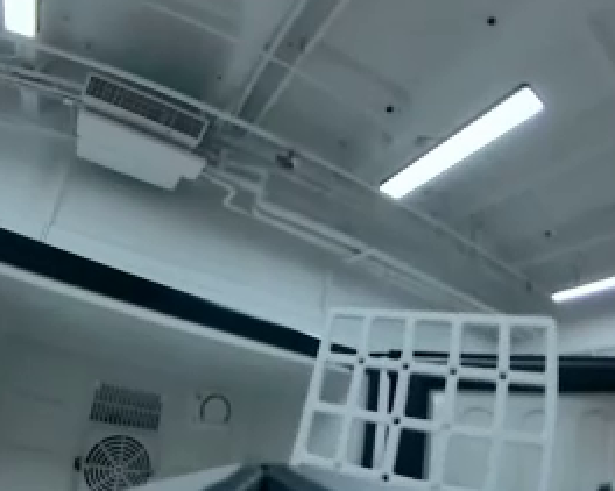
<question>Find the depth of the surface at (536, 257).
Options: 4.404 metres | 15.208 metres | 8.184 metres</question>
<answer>4.404 metres</answer>
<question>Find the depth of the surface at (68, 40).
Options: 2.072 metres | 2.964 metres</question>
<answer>2.072 metres</answer>
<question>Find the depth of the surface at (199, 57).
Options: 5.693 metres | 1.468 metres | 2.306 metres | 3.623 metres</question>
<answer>2.306 metres</answer>
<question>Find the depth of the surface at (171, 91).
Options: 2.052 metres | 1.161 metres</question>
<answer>2.052 metres</answer>
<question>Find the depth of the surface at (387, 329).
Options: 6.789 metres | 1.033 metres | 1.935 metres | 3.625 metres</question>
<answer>3.625 metres</answer>
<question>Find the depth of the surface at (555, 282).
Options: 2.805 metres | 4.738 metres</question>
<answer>4.738 metres</answer>
